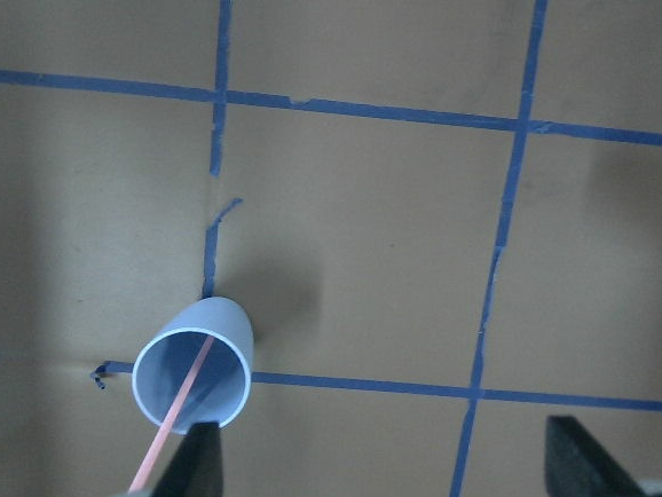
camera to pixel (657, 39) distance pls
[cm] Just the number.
42.0
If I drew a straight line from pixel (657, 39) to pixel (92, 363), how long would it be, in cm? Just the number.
54.7
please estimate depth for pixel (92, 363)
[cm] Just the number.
47.2
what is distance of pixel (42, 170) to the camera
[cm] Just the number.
43.5
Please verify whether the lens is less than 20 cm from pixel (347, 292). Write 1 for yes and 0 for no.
0
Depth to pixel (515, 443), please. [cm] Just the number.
49.8
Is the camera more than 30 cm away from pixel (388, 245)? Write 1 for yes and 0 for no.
1
